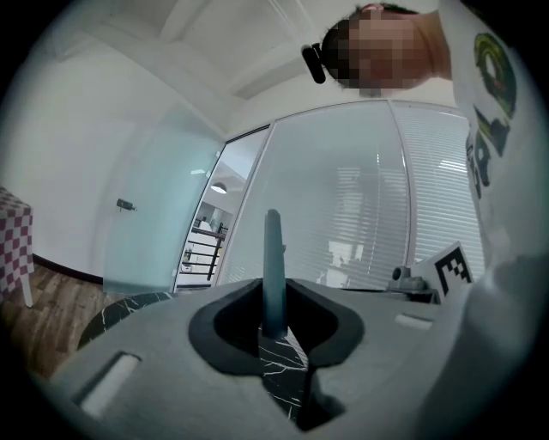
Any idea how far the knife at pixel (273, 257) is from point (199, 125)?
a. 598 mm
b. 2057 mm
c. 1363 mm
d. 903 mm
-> b
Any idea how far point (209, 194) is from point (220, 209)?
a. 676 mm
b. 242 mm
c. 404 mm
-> a
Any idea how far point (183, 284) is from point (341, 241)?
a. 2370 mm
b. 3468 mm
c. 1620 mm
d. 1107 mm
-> a
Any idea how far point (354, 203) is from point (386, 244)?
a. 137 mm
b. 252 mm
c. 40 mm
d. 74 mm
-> b
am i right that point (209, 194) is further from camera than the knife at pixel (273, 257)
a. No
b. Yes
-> b
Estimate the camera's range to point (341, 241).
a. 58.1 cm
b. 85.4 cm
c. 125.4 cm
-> a
